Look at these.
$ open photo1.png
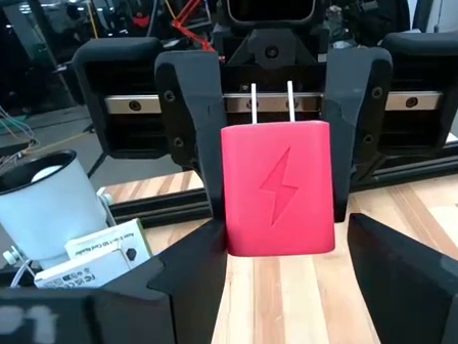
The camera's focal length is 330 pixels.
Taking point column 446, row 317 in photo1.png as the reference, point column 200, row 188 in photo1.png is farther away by 58 cm.
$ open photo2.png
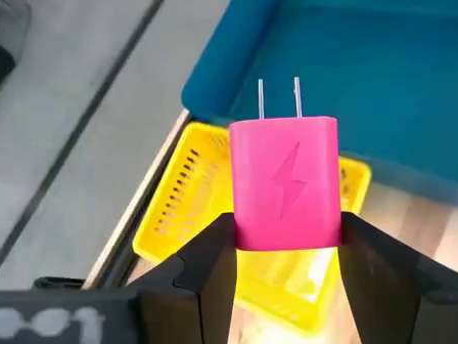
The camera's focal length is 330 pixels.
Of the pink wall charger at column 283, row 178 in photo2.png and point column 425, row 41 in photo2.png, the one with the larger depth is point column 425, row 41 in photo2.png.
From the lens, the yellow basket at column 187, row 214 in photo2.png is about 29 cm away.
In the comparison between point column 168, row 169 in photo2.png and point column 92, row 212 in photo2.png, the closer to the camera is point column 168, row 169 in photo2.png.
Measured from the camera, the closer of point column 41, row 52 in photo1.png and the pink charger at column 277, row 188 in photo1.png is the pink charger at column 277, row 188 in photo1.png.
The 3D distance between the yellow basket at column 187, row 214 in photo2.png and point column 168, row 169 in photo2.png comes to 5 cm.
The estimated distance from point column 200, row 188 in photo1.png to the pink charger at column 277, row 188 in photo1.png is 55 cm.
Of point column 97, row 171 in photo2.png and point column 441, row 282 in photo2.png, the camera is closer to point column 441, row 282 in photo2.png.
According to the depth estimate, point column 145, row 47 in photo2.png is 185 cm from the camera.
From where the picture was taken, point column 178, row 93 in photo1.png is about 15 cm away.
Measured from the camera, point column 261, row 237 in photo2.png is 10 cm away.
